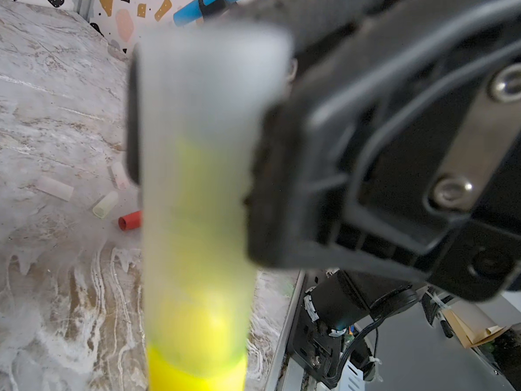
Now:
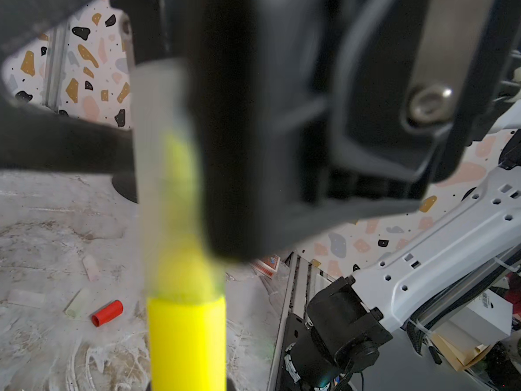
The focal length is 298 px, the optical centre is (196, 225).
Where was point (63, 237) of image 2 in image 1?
[92, 141]
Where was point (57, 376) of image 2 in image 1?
[83, 265]
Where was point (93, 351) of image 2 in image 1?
[118, 251]
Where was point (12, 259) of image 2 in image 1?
[40, 150]
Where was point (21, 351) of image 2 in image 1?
[47, 235]
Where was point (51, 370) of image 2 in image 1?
[77, 259]
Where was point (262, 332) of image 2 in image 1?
[283, 272]
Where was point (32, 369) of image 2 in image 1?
[58, 253]
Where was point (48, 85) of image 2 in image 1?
out of view
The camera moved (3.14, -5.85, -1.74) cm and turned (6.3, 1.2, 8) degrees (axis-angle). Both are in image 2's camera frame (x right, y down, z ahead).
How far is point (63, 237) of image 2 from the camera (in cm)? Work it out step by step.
Match in image 1: (92, 141)
Lens distortion: small, but non-square pixels can throw off triangulation
Estimated depth ≈ 44.3 cm
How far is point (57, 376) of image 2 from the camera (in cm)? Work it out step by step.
Match in image 1: (83, 265)
Lens distortion: small, but non-square pixels can throw off triangulation
Estimated depth ≈ 30.2 cm
